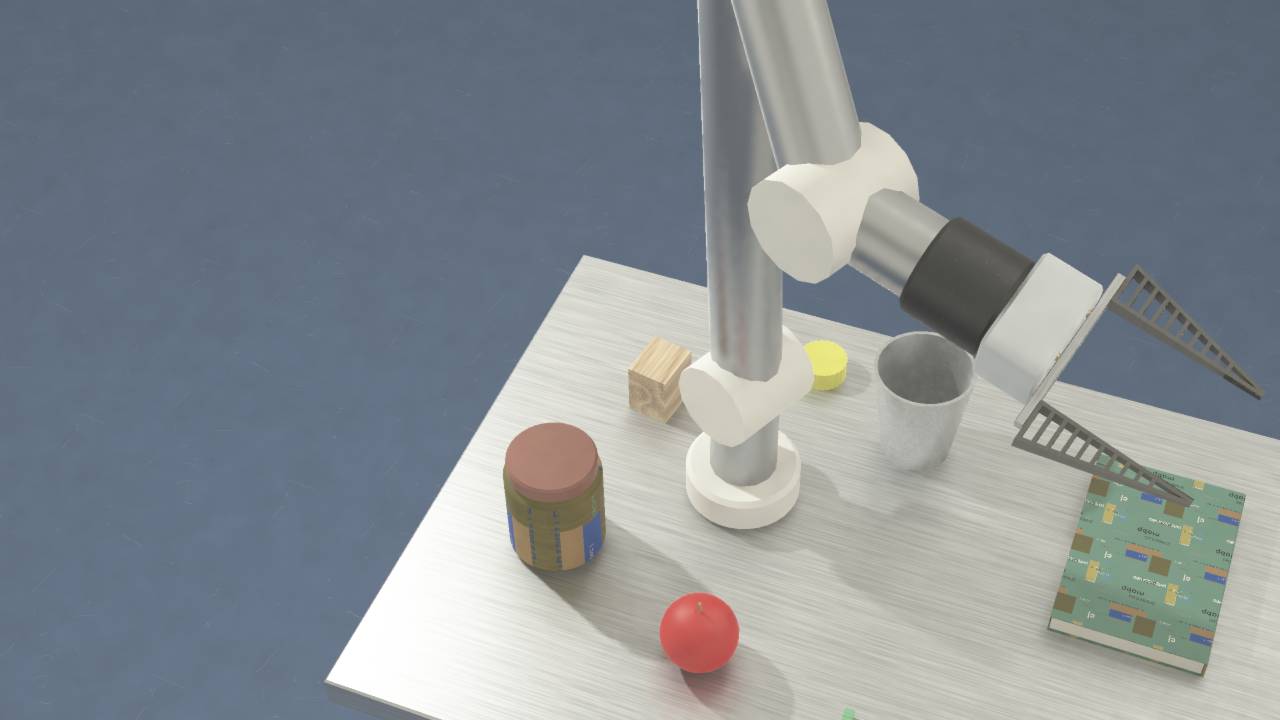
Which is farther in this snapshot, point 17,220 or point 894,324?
point 17,220

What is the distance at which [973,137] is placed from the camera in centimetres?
317.6

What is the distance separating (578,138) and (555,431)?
180.8cm

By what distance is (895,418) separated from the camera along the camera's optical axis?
149.3 cm

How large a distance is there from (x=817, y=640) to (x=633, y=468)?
0.753 feet

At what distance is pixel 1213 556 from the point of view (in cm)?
145.2

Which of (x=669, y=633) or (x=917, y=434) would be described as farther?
(x=917, y=434)

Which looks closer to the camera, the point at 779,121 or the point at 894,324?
the point at 779,121

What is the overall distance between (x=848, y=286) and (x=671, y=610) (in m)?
1.601

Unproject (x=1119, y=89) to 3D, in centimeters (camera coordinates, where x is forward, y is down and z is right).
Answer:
(325.9, -48.7, 86.3)

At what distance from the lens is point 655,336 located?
1.585m

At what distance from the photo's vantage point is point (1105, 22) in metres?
3.396

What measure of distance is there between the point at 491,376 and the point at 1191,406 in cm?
106.7

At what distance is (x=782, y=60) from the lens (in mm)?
1099

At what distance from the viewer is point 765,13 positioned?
1097 millimetres

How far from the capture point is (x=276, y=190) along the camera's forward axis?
10.214 ft

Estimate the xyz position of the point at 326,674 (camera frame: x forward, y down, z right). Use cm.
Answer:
(243.9, 42.3, -42.2)
